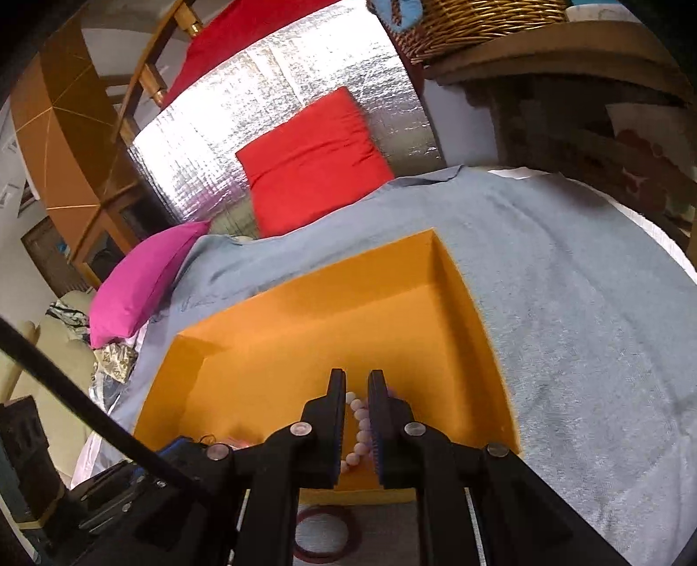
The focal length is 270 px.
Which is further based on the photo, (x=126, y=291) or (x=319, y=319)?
(x=126, y=291)

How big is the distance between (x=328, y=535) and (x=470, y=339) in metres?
0.176

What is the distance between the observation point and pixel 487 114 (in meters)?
0.709

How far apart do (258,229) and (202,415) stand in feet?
1.889

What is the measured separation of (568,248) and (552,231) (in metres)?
0.034

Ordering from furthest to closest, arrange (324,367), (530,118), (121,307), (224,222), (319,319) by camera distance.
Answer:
(224,222), (530,118), (121,307), (319,319), (324,367)

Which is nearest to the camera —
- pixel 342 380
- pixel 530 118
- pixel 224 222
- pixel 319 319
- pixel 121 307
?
pixel 342 380

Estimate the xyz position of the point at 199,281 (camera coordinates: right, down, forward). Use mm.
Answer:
(-337, -8, 547)

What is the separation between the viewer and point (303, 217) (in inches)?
26.59

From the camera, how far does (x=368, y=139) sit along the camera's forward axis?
2.200 ft

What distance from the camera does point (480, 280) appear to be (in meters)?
0.242

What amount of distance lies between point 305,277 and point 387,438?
0.690 ft

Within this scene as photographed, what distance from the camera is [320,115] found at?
68.4 cm

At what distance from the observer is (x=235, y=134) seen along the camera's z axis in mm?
753

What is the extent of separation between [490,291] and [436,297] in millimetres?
54

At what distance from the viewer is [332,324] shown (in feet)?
0.952

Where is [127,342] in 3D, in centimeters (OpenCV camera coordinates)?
(-63.0, 15.2, 56.5)

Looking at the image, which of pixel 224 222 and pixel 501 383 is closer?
pixel 501 383

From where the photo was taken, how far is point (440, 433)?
7.2 cm

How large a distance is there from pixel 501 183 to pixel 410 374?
348 millimetres

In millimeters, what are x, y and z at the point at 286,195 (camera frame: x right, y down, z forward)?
(-170, -242, 701)

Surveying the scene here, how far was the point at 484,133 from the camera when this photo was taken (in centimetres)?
75.5

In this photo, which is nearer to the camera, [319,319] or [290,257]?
[319,319]
